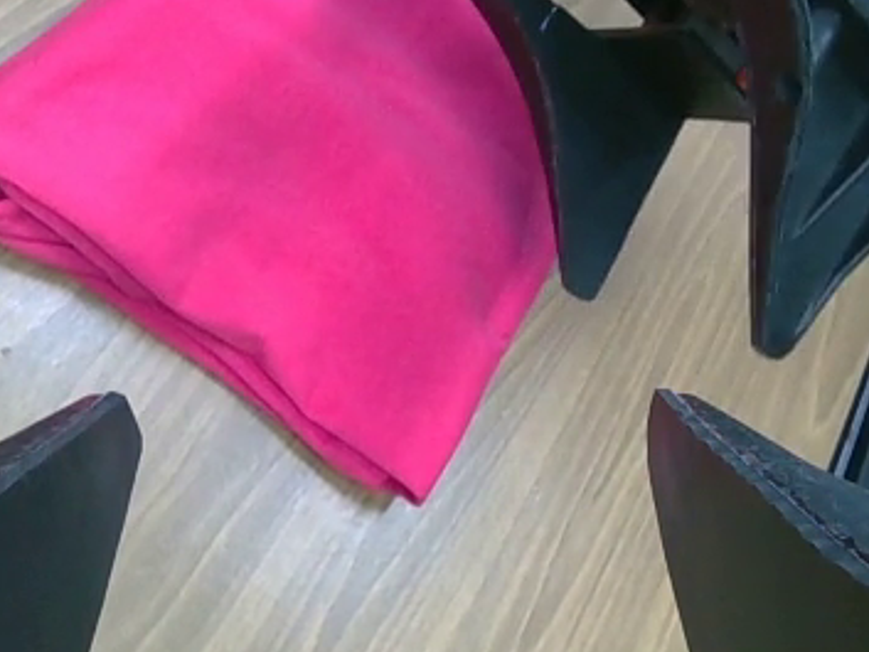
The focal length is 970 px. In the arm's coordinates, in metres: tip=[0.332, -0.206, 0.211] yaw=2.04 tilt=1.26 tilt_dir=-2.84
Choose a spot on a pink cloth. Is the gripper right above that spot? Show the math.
Pink cloth: at (269, 143)
Going straight down, the gripper lands at: (141, 532)
Error right in the picture ≈ 0.031 m
Error up in the picture ≈ 0.140 m
Picture right, in the arm's axes = (cos(yaw), sin(yaw)) = (cos(2.04), sin(2.04)) = (-0.452, 0.892)
Picture up, in the arm's axes = (-sin(yaw), cos(yaw)) = (-0.892, -0.452)
Move = error right × picture right + error up × picture up = 0.031 × (-0.452, 0.892) + 0.140 × (-0.892, -0.452) = (-0.139, -0.036) m
Goal = tip + move = (0.332, -0.206) + (-0.139, -0.036) = (0.193, -0.242) m
Distance to move = √((-0.139)² + (-0.036)²) = 0.144 m
Lined up (within 0.02 m)? 0.144 ≥ 0.02, so no
